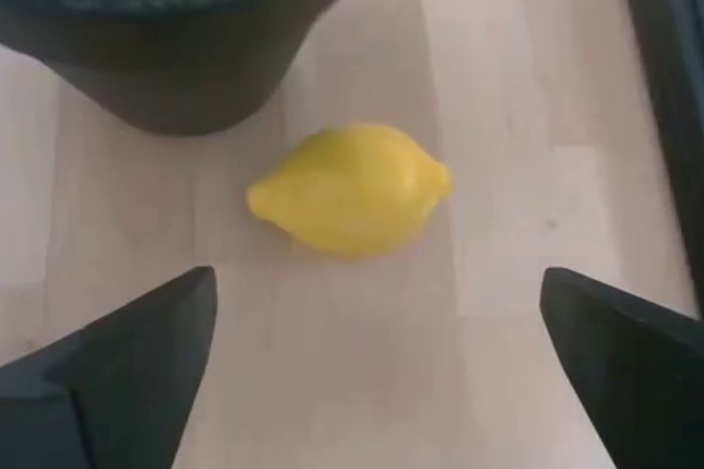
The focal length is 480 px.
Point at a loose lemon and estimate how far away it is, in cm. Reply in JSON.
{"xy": [353, 188], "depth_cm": 15.0}
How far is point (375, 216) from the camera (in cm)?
15.2
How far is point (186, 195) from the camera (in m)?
0.176
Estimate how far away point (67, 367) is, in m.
0.061
